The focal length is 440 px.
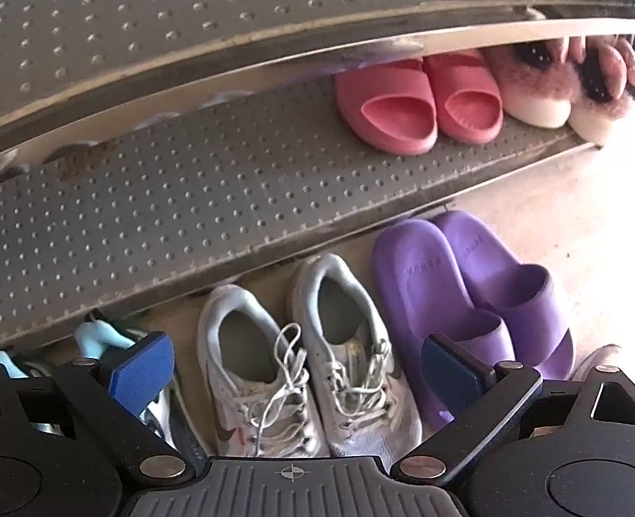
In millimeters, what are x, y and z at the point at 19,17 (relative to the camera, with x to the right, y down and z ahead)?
(-178, -144, 191)

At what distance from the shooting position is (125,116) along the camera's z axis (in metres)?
0.18

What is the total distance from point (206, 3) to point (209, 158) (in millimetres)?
272

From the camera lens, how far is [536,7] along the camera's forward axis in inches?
9.66

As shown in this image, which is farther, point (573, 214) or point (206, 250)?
point (573, 214)

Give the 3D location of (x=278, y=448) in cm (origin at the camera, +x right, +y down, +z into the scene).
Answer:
(-3.3, 16.9, 36.6)

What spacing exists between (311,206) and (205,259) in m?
0.12

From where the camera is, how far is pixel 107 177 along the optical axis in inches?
17.50

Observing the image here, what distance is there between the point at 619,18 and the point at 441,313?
13.18 inches

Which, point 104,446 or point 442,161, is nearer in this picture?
point 104,446

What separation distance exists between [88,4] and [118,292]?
10.92 inches

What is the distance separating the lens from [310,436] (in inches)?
14.58

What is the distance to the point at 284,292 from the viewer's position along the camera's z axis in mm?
430

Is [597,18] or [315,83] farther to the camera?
[315,83]

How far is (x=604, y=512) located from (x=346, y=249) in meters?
0.43

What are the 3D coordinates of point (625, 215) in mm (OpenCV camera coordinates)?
(499, -63, 585)

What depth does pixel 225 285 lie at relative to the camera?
43.2 centimetres

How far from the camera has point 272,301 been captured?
0.42m

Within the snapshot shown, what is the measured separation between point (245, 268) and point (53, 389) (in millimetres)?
348

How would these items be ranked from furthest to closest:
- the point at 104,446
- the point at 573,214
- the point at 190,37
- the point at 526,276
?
the point at 573,214, the point at 526,276, the point at 190,37, the point at 104,446

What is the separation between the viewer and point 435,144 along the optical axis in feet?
1.67

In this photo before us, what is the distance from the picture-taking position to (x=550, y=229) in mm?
551

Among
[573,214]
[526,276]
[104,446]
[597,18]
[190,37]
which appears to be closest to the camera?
[104,446]
